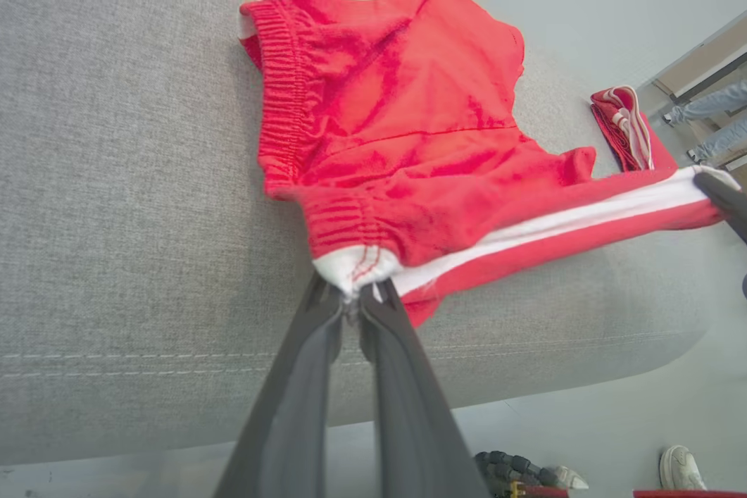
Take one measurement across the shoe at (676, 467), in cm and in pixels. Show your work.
Physical size ≈ 7.7 cm
Edges: (658, 467), (697, 467)
Apparent size = 697 - 658 = 39 px
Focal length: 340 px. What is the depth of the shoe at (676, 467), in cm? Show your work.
Distance = focal length * physical size / apparent size = 340 * 7.7 / 39 = 67.1 cm
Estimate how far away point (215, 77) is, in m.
0.176
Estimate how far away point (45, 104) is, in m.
0.136
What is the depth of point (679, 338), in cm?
35.9
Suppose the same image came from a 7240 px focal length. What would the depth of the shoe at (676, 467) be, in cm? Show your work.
Distance = focal length * physical size / apparent size = 7240 * 7.7 / 39 = 1429.4 cm
